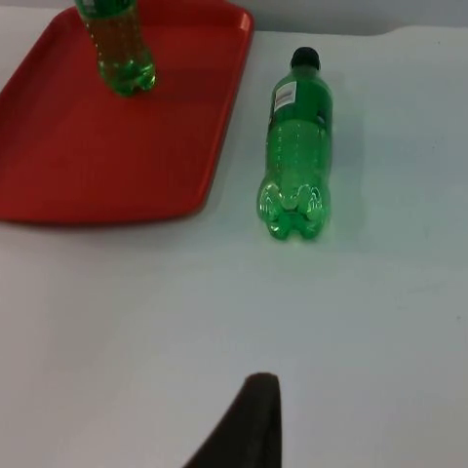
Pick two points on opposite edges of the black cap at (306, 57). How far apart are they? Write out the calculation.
Actual size: about 2.7 cm
Edges: (293, 56), (319, 59)
Apparent size = sqrt((319 - 293)^2 + (59 - 56)^2) = 26 px
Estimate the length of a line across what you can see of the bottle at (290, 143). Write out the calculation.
Actual size: about 5.7 cm
Edges: (266, 143), (331, 144)
Apparent size = sqrt((331 - 266)^2 + (144 - 143)^2) = 65 px
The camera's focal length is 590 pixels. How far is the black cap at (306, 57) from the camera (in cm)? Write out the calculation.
Depth = focal length * actual size / apparent size = 590 * 2.7 / 26 = 61.3 cm
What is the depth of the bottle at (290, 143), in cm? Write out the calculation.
Depth = focal length * actual size / apparent size = 590 * 5.7 / 65 = 51.7 cm
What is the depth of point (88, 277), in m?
0.499
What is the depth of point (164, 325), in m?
0.463
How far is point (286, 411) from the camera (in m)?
0.411
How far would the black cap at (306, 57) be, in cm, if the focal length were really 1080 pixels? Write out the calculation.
Depth = focal length * actual size / apparent size = 1080 * 2.7 / 26 = 112.2 cm
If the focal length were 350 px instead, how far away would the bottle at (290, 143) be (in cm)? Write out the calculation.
Depth = focal length * actual size / apparent size = 350 * 5.7 / 65 = 30.7 cm
